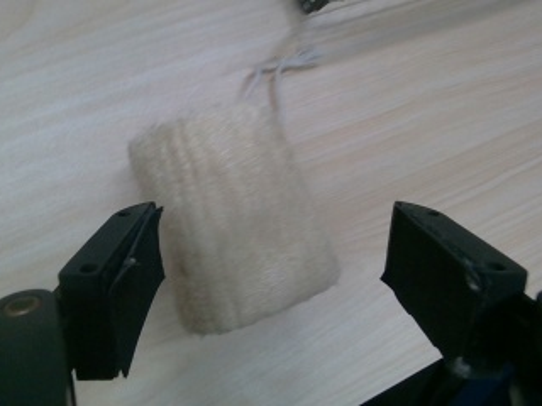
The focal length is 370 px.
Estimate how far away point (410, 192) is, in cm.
20.7
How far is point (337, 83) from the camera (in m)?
0.196
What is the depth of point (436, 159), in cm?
21.1
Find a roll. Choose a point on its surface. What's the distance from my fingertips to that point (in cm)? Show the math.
Where the fingertips would meet: pixel (272, 224), depth ~ 11.2 cm
Roll: pixel (236, 217), depth ~ 12.6 cm
Forward = object depth - fingertip depth = 12.6 - 11.2 = 1.4 cm
Right of the fingertips ~ -1.1 cm
Down from the fingertips ~ -0.1 cm
Distance = sqrt(forward**2 + right**2 + down**2) = sqrt(1.4**2 + (-1.1)**2 + (-0.1)**2) = 1.8 cm
